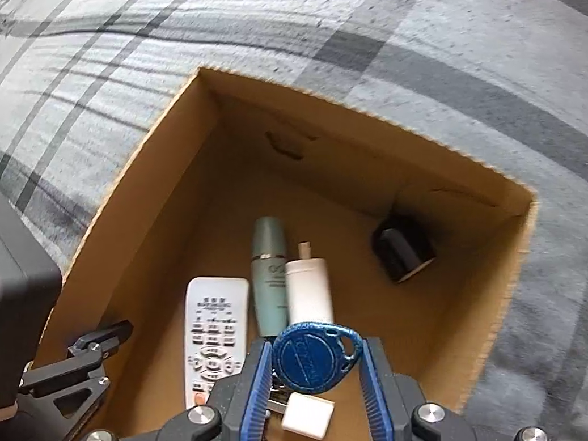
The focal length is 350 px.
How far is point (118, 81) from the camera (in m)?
0.35
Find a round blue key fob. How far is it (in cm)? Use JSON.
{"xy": [314, 358], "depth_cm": 11.5}
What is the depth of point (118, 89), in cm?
35.1
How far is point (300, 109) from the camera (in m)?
0.18
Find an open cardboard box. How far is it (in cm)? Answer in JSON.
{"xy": [147, 148], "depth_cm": 18.5}
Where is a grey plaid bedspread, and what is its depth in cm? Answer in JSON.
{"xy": [436, 7], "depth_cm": 31.3}
